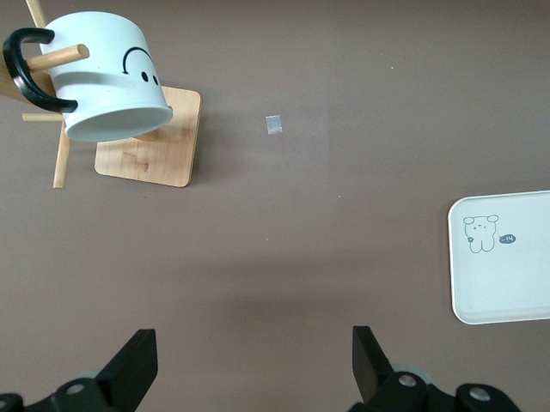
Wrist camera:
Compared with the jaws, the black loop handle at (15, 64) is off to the left.
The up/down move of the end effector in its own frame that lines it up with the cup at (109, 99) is 14.1 centimeters up.
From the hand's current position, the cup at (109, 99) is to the left.
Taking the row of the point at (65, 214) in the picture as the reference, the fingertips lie below it.
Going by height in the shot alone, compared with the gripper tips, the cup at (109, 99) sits higher.
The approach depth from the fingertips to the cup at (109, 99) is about 11.3 centimeters.
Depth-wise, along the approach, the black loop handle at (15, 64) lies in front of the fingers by 8.0 centimeters.
